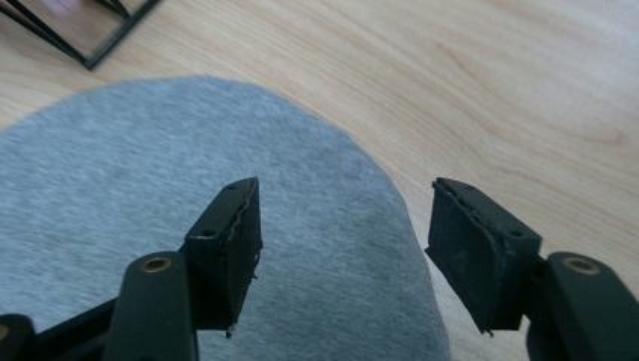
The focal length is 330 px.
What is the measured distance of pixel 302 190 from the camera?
141 millimetres

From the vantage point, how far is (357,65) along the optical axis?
16.6 cm

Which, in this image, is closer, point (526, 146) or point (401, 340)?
point (401, 340)

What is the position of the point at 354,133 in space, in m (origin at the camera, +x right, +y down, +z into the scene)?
(0.017, -0.022, 0.155)

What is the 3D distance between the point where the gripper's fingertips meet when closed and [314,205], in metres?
0.029

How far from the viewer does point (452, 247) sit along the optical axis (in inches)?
3.45

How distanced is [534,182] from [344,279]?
0.319ft

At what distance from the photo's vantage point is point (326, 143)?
145mm

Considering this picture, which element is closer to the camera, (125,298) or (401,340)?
(125,298)

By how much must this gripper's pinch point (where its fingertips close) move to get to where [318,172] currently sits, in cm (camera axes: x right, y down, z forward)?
(-0.9, -1.0, 3.0)

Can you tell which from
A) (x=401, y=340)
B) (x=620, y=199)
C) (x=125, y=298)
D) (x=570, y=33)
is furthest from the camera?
(x=570, y=33)

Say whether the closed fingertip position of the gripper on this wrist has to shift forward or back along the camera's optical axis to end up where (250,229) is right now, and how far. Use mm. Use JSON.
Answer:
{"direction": "back", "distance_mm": 24}

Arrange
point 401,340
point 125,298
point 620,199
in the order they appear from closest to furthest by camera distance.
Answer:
point 125,298
point 401,340
point 620,199

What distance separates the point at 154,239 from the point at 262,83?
0.088 metres

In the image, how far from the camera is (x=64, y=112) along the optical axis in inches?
5.99

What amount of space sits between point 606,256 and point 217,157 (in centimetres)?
17.4

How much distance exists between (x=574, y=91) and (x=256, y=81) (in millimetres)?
158

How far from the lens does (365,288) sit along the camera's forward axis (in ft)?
0.423

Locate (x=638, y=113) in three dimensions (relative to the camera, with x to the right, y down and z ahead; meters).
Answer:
(0.154, -0.032, 0.157)

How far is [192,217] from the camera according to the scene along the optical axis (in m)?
0.140

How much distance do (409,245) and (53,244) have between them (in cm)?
14.8

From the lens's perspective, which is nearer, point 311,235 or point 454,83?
point 311,235

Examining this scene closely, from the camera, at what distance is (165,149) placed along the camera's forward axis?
14.8 centimetres

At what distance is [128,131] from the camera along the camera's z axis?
0.494 feet

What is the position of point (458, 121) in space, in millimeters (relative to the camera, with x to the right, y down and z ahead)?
(67, -28, 157)

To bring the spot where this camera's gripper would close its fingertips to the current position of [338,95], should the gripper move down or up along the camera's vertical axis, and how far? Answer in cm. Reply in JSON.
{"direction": "up", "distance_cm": 4.8}

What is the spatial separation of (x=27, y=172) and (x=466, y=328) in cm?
19.9
